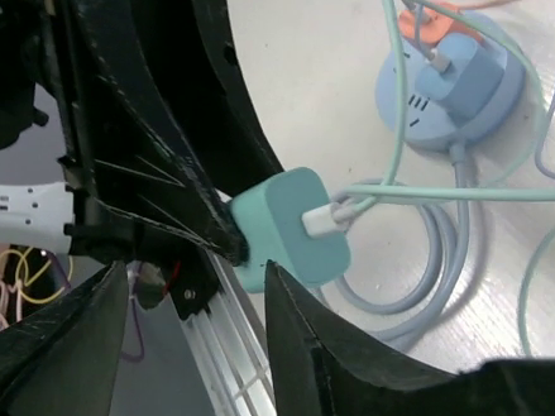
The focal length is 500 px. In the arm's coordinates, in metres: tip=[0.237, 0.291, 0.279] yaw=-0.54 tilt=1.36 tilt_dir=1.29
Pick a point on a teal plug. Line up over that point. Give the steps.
Teal plug: at (268, 213)
Going straight down, the gripper lands at: (533, 337)
Offset right in the image ~ 0.002 m
Offset up in the image ~ 0.026 m
Image right, in the arm's axes = (cos(yaw), sin(yaw)) = (cos(-0.54), sin(-0.54)) = (0.858, -0.514)
Image up, in the arm's axes = (-sin(yaw), cos(yaw)) = (0.514, 0.858)
Move = offset right * image right + offset up * image up = 0.002 * (0.858, -0.514) + 0.026 * (0.514, 0.858) = (0.015, 0.021) m
New position = tip + move = (0.237, 0.291) + (0.015, 0.021) = (0.252, 0.312) m
Length of the move = sqrt(0.015**2 + 0.021**2) = 0.026 m
Already lined up (within 0.02 m)? 0.026 >= 0.02, so no
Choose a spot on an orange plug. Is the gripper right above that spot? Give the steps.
Orange plug: at (436, 25)
Going straight down, the gripper lands at: (533, 337)
Offset right in the image ~ 0.007 m (as if seen from straight overhead; perspective puts the point's pixel left of the landing spot)
Offset up in the image ~ 0.194 m
Image right, in the arm's axes = (cos(yaw), sin(yaw)) = (cos(-0.54), sin(-0.54)) = (0.858, -0.514)
Image up, in the arm's axes = (-sin(yaw), cos(yaw)) = (0.514, 0.858)
Move = offset right * image right + offset up * image up = 0.007 * (0.858, -0.514) + 0.194 * (0.514, 0.858) = (0.106, 0.163) m
New position = tip + move = (0.237, 0.291) + (0.106, 0.163) = (0.343, 0.454) m
Length of the move = sqrt(0.106**2 + 0.163**2) = 0.194 m
Lined up (within 0.02 m)? 0.194 >= 0.02, so no
